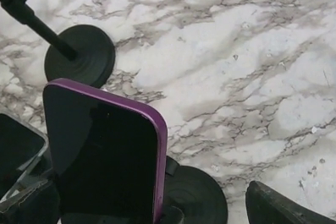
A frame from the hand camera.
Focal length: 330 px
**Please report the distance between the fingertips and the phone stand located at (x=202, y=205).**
~25.1 cm

